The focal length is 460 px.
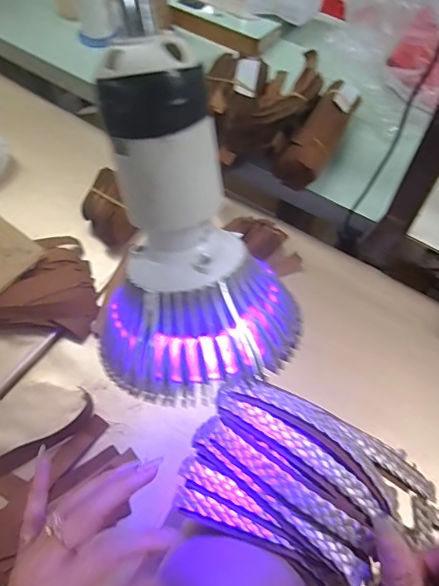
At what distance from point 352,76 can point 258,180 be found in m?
0.190

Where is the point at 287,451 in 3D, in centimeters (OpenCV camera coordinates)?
(4.3, 10.0, 29.1)

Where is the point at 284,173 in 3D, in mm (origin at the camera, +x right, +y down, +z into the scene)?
(77, -143, 546)

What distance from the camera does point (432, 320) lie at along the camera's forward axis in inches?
19.87

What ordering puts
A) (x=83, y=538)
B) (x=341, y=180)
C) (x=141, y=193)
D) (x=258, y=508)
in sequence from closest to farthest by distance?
(x=141, y=193) → (x=83, y=538) → (x=258, y=508) → (x=341, y=180)

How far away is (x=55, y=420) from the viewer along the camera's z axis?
0.443 metres

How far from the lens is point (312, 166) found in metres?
0.522

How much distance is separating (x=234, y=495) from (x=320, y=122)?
426 mm

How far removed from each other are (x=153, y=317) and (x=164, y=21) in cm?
69.8

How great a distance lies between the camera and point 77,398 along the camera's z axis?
452 mm

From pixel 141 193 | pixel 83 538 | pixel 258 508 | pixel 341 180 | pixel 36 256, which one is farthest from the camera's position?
pixel 341 180

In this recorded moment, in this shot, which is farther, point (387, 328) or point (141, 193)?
point (387, 328)

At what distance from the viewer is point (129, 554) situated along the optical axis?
0.256 metres

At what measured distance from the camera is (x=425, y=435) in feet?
1.454

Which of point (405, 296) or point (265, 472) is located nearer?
point (265, 472)

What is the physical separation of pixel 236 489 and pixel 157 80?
0.818ft

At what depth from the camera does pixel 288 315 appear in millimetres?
201

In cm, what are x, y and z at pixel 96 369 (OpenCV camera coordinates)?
(-12.4, 7.6, 46.1)

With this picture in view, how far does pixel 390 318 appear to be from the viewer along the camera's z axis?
510 millimetres

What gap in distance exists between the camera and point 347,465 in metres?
0.289

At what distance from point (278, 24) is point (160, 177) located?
675 mm

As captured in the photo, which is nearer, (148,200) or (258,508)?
(148,200)

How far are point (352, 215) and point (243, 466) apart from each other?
1.107ft
